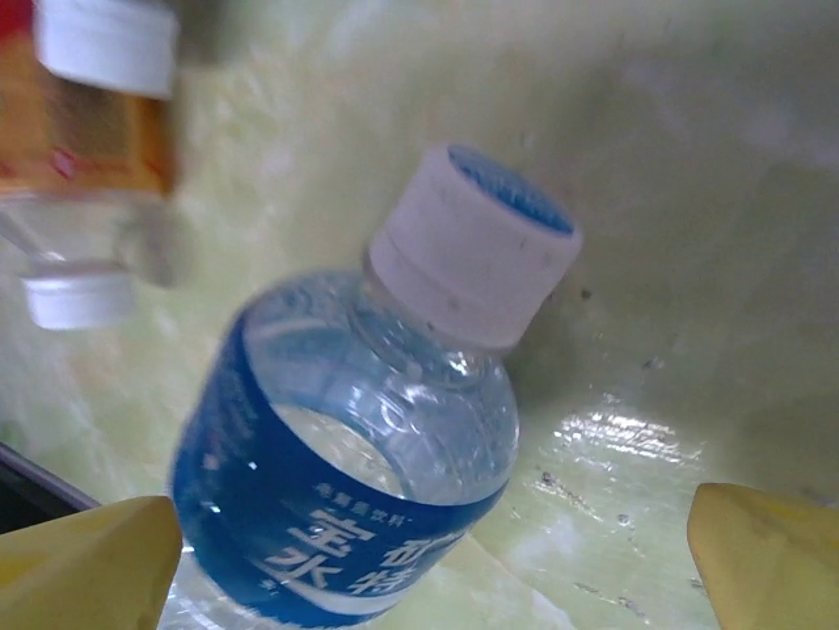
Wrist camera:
move to the blue-labelled bottle at 350,436 in tool frame (mm; count left and down and forward as positive) = (14, -18, 0)
